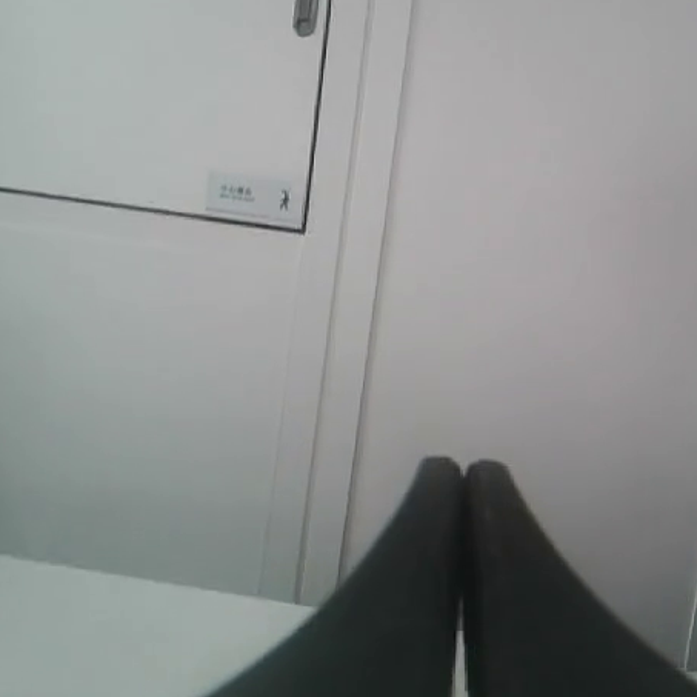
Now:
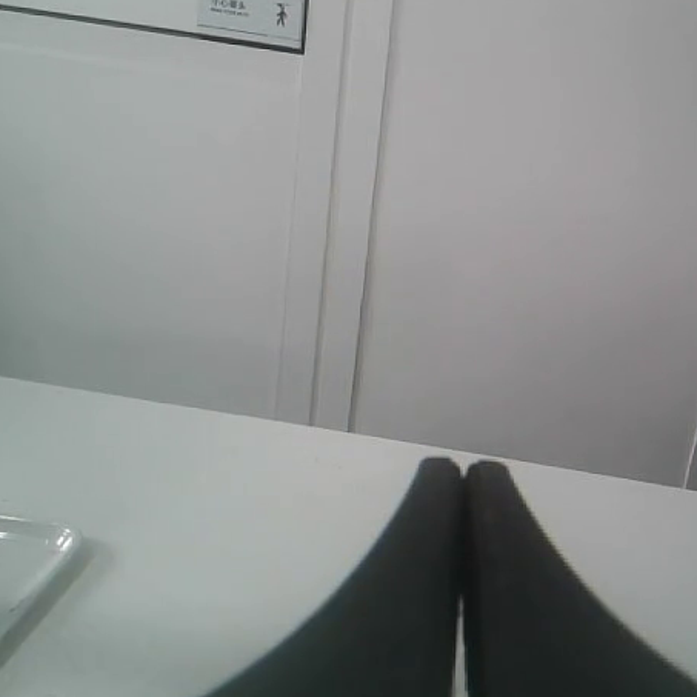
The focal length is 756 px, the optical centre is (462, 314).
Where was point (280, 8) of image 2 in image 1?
[284, 194]
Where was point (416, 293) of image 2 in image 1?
[407, 458]
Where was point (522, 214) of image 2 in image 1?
[511, 380]
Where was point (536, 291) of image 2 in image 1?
[526, 456]
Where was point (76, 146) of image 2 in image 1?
[80, 320]
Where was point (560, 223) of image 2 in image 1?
[548, 389]
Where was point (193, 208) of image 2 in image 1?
[189, 377]
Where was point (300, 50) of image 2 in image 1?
[301, 230]
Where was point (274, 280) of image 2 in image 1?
[266, 447]
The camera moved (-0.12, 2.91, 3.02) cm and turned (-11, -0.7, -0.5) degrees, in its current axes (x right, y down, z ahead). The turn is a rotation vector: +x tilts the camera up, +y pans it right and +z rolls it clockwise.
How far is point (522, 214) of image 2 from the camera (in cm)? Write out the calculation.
In image 1: (511, 380)
Lens distortion: small
Corrected for the turn = (511, 380) rotated by (11, 0.7, 0.5) degrees = (520, 235)
Parallax in y = 235 - 214 = 21 px
Pixels from centre = 235 - 314 = -79 px
Depth = (focal length · move down - pixels from centre · move ahead) / parallax = (756 · 2.91 - (-79) · 3.02) / 21 = (2199.96 - (-238.58)) / 21 = 2438.54 / 21 = 116.1 cm
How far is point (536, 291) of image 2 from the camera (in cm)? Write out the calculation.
In image 1: (526, 456)
Lens distortion: small
Corrected for the turn = (526, 456) rotated by (11, 0.7, 0.5) degrees = (534, 310)
Parallax in y = 310 - 291 = 19 px
Pixels from centre = 310 - 314 = -4 px
Depth = (focal length · move down - pixels from centre · move ahead) / parallax = (756 · 2.91 - (-4) · 3.02) / 19 = (2199.96 - (-12.08)) / 19 = 2212.04 / 19 = 116.4 cm
